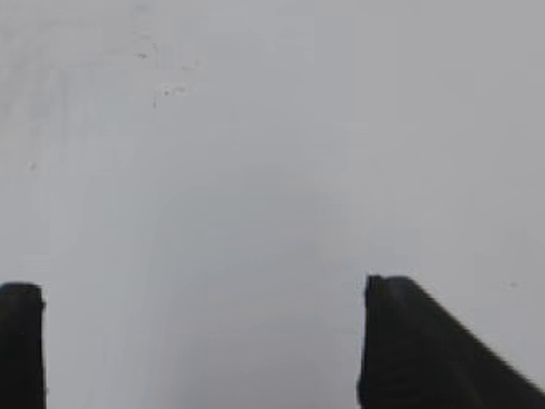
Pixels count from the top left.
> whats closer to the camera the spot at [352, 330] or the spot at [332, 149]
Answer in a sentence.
Of the spot at [352, 330] and the spot at [332, 149], nearest the camera position is the spot at [352, 330].
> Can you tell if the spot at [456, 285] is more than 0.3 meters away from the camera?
Yes
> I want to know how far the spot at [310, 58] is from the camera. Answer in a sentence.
The camera's distance to the spot at [310, 58] comes out to 0.489 meters.
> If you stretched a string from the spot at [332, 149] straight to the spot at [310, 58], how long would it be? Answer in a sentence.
The Euclidean distance from the spot at [332, 149] to the spot at [310, 58] measures 0.070 meters.
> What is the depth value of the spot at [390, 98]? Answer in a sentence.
The depth at the spot at [390, 98] is 0.474 meters.
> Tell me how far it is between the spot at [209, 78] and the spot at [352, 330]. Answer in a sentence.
The straight-line distance between the spot at [209, 78] and the spot at [352, 330] is 0.174 meters.
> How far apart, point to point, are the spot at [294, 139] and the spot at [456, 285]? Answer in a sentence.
Between the spot at [294, 139] and the spot at [456, 285], the distance is 0.117 meters.
